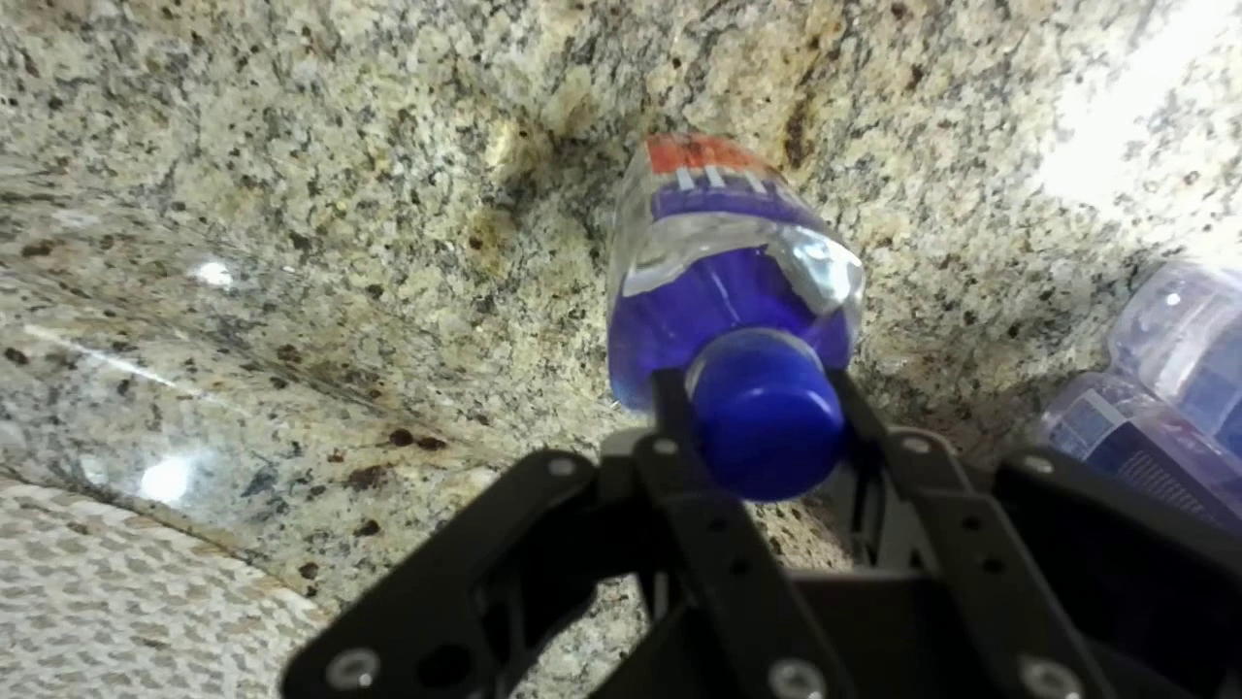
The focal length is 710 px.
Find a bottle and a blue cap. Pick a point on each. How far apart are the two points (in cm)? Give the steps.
Bottle: pixel (735, 275), depth ≈ 17.4 cm
Blue cap: pixel (765, 401), depth ≈ 13.7 cm
Gap across the image ≈ 2.8 cm
Depth gap = 17.4 - 13.7 = 3.7 cm
Total distance = √(gap across the image² + depth gap²) = √(2.8² + 3.7²) = 4.6 cm
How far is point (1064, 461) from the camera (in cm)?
11.9
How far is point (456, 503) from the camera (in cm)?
27.2
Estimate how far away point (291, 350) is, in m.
0.302
